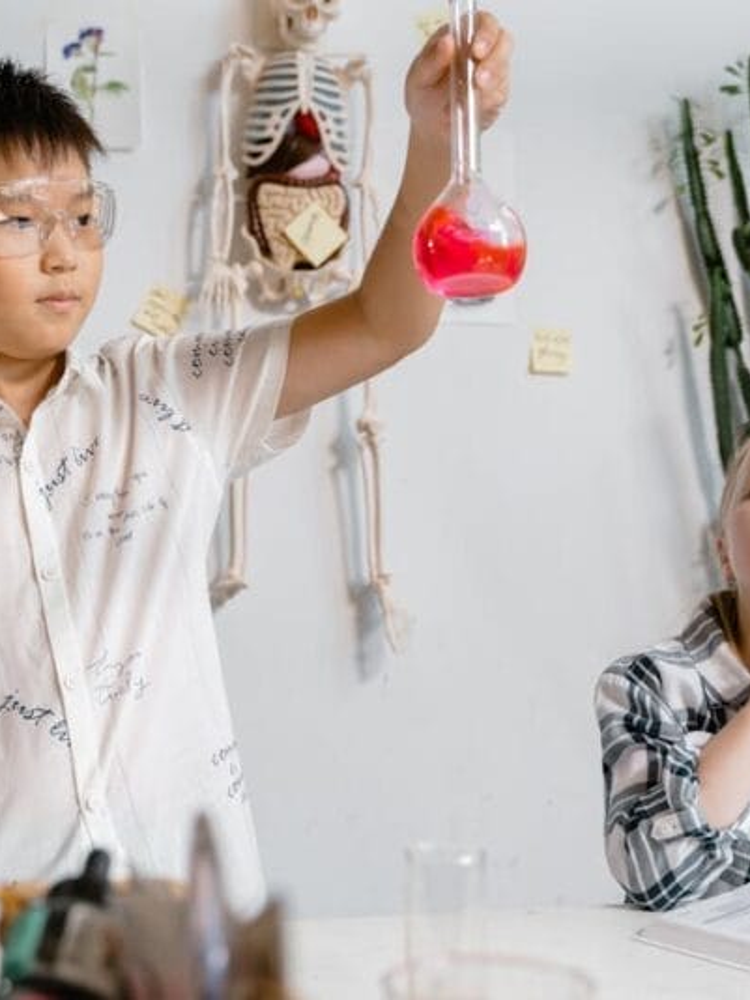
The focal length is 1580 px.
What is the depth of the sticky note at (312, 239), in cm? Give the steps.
Endpoints: (296, 214), (336, 255)
Real size ~ 10.0 cm
Size in the image = sqrt((336 - 296)**2 + (255 - 214)**2) = 57 px
Distance from the camera = focal length * real size / size in the image = 1580 * 10.0 / 57 = 277.2 cm
